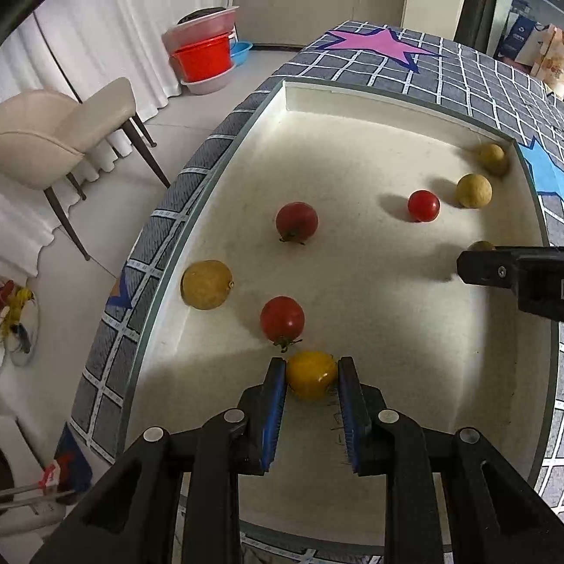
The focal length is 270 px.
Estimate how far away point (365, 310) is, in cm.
14.0
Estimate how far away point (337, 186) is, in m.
0.168
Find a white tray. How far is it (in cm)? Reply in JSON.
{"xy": [450, 353], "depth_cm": 13.1}
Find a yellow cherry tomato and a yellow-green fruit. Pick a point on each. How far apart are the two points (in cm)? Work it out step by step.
Yellow cherry tomato: at (310, 371), depth ≈ 11.1 cm
Yellow-green fruit: at (207, 280), depth ≈ 12.6 cm
Offset in the image plane ≈ 6.5 cm
Depth offset = 12.6 - 11.1 = 1.5 cm
Straight-line distance = √(offset in the image plane² + depth offset²) = √(6.5² + 1.5²) = 6.7 cm
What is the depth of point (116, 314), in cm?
14.4
